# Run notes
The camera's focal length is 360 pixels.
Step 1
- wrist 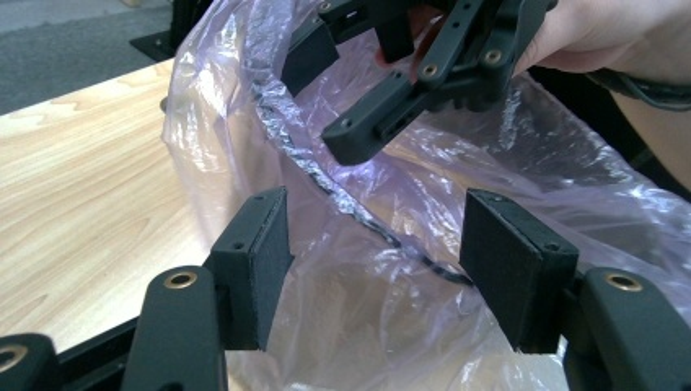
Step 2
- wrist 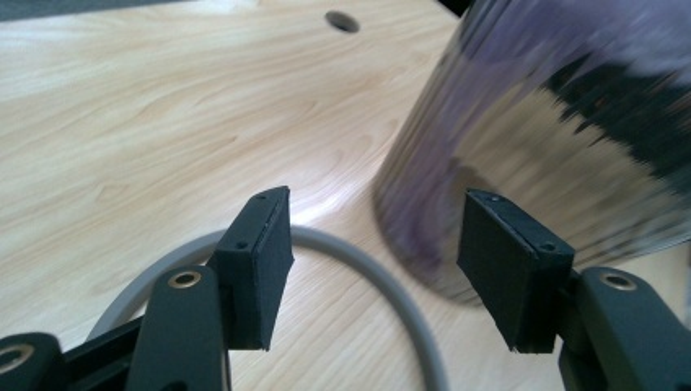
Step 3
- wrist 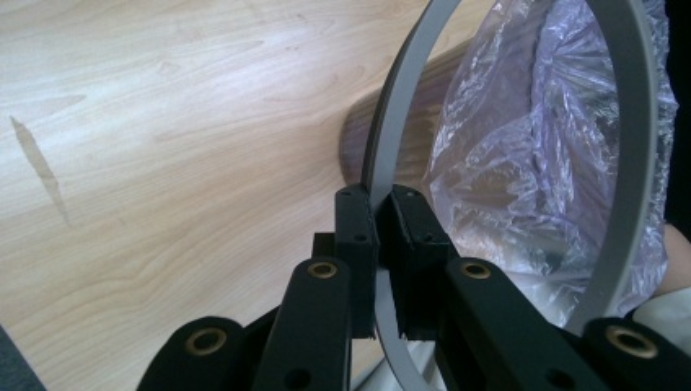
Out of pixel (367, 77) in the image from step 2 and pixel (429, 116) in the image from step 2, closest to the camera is pixel (429, 116) in the image from step 2.
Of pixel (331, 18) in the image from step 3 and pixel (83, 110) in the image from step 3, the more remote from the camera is pixel (331, 18) in the image from step 3.
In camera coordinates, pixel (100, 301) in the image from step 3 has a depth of 309 mm.
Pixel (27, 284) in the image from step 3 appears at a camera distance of 284 mm.
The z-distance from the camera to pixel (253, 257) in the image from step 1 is 67 mm.
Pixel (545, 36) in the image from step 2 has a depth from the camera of 156 mm.
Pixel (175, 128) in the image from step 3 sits 338 mm from the camera.
